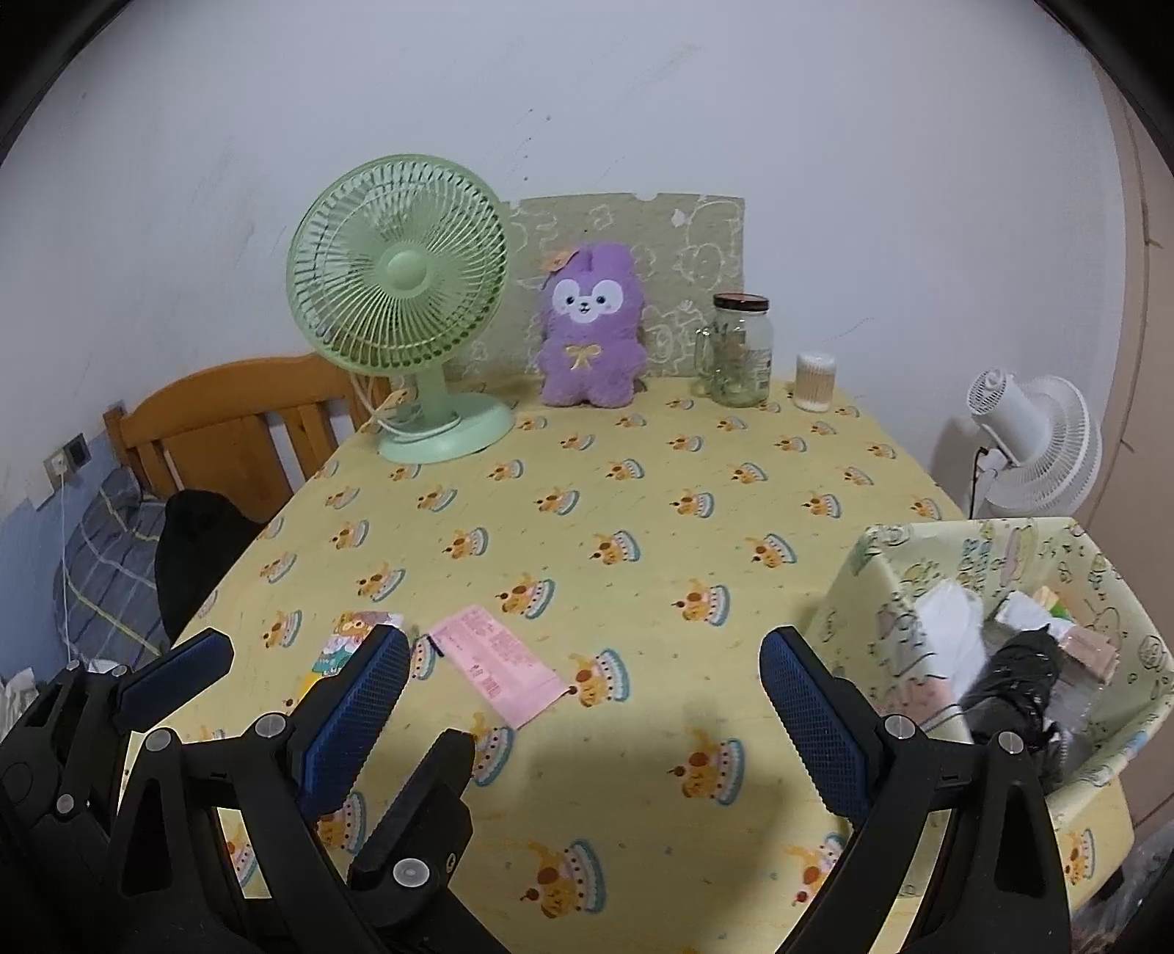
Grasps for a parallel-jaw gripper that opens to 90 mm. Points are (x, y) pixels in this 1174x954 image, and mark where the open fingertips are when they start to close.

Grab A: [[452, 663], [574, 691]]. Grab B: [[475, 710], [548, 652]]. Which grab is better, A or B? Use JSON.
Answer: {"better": "B", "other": "finger_hits_object"}

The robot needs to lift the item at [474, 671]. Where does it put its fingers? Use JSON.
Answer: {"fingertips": [[451, 687], [531, 633]]}

